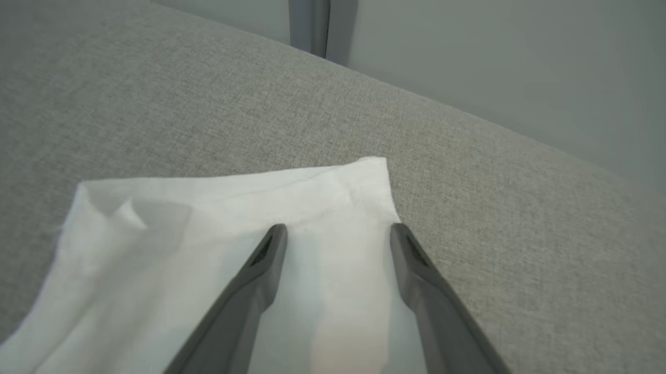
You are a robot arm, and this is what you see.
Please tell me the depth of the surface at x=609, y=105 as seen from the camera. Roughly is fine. 14 in
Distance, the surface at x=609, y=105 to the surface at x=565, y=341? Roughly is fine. 19 in
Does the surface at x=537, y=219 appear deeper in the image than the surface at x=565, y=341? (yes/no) yes
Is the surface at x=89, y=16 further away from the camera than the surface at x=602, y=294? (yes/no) yes
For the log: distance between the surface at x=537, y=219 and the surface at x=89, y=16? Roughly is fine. 10 in
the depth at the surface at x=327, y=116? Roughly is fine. 5 in
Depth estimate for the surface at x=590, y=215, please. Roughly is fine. 5 in
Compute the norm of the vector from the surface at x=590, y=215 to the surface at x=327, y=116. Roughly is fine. 5 in
